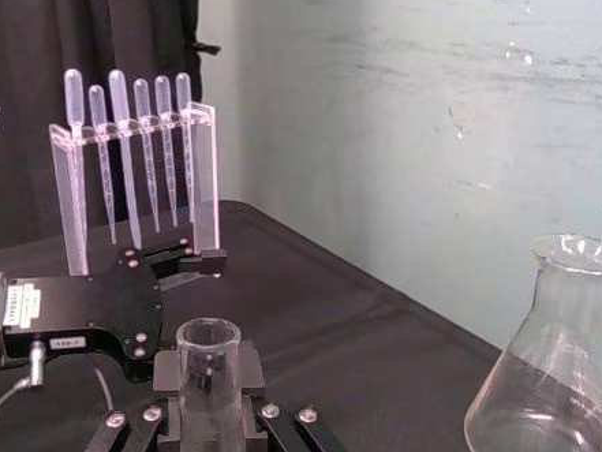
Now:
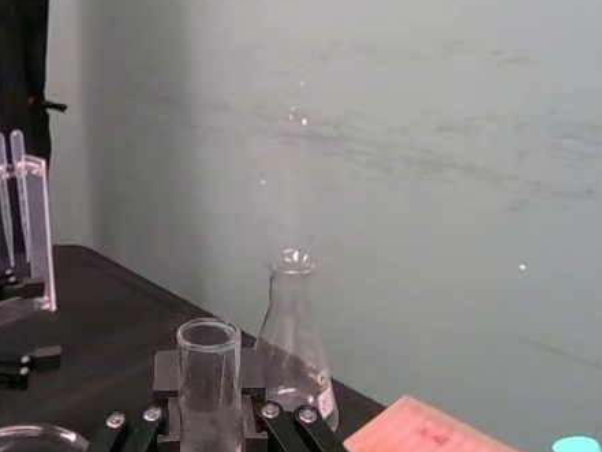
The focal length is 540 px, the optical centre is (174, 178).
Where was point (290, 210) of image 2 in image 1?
[495, 171]
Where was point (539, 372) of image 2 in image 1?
out of view
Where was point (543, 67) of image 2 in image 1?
out of view
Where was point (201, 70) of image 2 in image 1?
[383, 0]
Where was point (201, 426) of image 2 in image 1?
moved
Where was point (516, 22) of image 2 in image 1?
out of view
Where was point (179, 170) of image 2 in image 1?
[348, 119]
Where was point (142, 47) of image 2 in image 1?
out of view
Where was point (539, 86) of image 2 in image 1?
out of view
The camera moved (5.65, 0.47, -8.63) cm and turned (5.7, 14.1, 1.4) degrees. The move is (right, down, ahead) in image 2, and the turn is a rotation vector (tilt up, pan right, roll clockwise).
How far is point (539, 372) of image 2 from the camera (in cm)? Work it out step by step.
In image 1: out of view, so can't triangulate
Estimated depth ≈ 63.1 cm
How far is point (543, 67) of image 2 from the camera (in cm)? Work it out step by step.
In image 1: out of view, so can't triangulate
Estimated depth ≈ 57.1 cm
